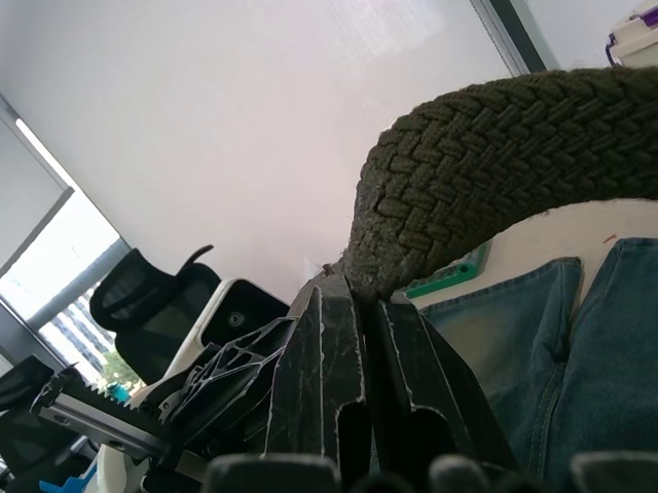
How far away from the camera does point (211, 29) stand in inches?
38.52

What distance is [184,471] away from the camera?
0.134m

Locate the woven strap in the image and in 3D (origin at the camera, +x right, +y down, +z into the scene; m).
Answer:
[484, 154], at (0.031, -0.018, 0.080)

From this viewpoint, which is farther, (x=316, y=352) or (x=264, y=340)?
(x=264, y=340)

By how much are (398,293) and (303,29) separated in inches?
36.86

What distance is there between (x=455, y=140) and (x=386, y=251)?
26 millimetres

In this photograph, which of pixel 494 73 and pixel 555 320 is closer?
pixel 555 320

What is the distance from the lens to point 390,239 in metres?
0.083

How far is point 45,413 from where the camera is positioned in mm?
131

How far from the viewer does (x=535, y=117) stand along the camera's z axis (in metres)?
0.077

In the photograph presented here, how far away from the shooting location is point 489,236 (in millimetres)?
87

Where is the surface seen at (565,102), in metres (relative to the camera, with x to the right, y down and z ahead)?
(0.045, -0.027, 0.076)

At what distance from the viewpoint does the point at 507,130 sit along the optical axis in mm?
79

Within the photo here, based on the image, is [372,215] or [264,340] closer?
[372,215]

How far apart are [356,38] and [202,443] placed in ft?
2.853

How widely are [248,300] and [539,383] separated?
0.240 meters

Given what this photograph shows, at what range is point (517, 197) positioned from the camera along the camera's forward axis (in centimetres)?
8.2

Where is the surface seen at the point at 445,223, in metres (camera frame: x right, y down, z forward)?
(0.023, -0.004, 0.081)
